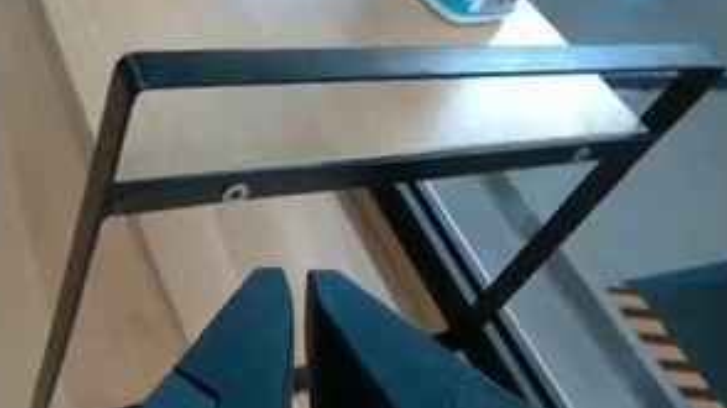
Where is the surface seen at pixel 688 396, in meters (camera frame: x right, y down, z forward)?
(0.624, 0.376, 1.707)

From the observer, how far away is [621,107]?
29.4 centimetres

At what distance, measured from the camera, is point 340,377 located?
0.084 metres

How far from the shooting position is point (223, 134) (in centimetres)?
20.6

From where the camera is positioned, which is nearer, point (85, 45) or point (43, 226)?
point (85, 45)

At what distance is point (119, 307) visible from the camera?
12.89 inches

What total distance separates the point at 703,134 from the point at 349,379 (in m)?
2.629

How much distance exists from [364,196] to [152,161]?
251mm

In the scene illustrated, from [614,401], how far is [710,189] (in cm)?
91.1

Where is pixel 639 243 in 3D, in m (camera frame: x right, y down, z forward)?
(0.629, 0.090, 2.009)

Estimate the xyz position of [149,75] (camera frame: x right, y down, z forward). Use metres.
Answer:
(-0.044, -0.026, 0.160)

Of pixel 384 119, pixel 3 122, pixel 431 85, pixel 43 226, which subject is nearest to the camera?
pixel 384 119

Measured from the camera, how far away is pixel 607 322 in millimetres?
1772

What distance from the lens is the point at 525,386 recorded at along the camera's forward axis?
36.8 cm

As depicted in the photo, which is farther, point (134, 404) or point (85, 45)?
point (134, 404)

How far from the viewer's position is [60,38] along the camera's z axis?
206 millimetres

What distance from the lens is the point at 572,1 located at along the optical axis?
2828 mm

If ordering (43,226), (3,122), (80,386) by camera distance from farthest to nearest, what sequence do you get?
(3,122)
(43,226)
(80,386)

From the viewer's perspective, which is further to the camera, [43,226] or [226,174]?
[43,226]

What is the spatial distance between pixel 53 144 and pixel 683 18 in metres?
3.052

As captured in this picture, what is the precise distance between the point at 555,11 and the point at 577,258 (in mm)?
1145

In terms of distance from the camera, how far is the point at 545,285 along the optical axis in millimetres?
1774

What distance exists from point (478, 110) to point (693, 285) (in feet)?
6.094
